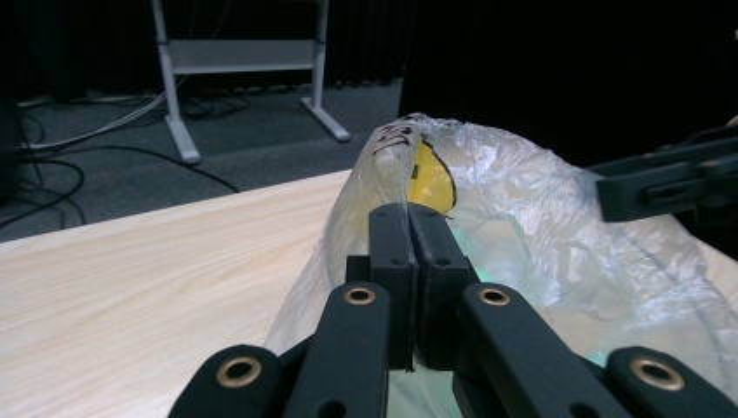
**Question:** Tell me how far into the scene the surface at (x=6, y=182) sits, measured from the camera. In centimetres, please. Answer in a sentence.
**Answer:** Measured from the camera, the surface at (x=6, y=182) is 129.1 centimetres away.

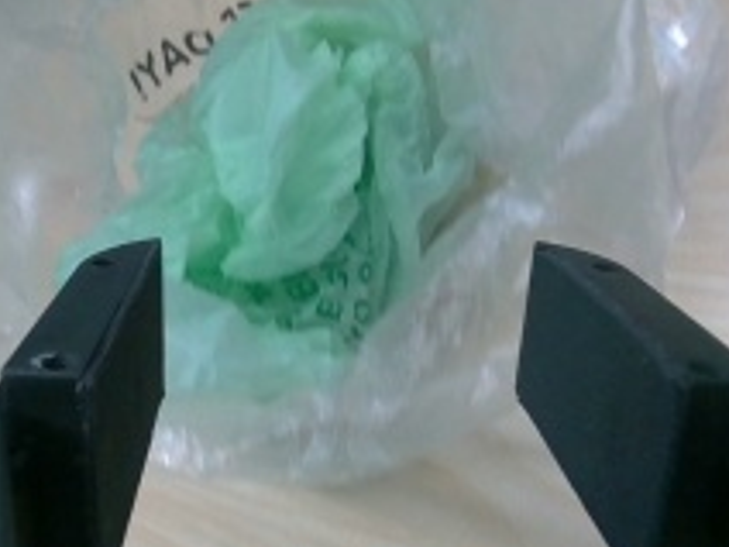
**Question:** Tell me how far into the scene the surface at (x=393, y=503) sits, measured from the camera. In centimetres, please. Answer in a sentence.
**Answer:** Measured from the camera, the surface at (x=393, y=503) is 19.8 centimetres away.

